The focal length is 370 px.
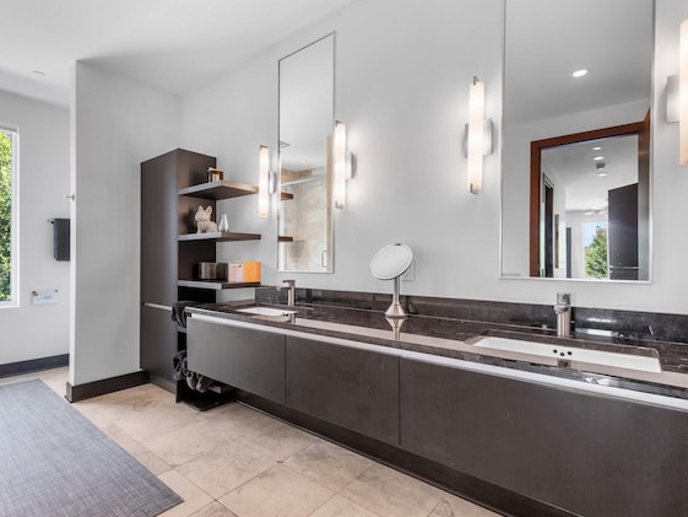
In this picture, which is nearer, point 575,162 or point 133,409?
point 575,162

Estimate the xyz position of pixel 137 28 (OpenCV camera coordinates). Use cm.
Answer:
(-157, -175, 273)

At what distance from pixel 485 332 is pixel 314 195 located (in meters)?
1.56

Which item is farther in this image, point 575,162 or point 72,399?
point 72,399

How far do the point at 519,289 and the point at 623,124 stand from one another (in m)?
0.87

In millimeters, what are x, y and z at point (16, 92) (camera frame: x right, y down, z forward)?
(-3454, -1747, 3713)

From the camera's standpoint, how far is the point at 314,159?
276 centimetres

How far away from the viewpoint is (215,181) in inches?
116

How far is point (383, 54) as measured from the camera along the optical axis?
2.38 m

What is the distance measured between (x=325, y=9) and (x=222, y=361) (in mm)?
2541

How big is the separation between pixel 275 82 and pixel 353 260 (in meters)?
1.67

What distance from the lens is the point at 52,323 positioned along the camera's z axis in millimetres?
4027

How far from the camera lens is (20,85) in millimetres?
3555

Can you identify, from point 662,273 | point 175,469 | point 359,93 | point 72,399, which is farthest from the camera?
point 72,399

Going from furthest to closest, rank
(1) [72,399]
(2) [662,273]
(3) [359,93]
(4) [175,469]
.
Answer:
(1) [72,399], (3) [359,93], (4) [175,469], (2) [662,273]

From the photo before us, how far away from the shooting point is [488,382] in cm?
133

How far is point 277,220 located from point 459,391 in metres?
2.04

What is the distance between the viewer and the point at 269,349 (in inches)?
81.0

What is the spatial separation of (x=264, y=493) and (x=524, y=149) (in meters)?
2.23

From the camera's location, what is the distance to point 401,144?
7.57 feet

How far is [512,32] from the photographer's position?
1.96 m

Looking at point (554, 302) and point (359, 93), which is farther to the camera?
point (359, 93)

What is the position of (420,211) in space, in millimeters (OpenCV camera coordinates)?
(454, -282, 2231)
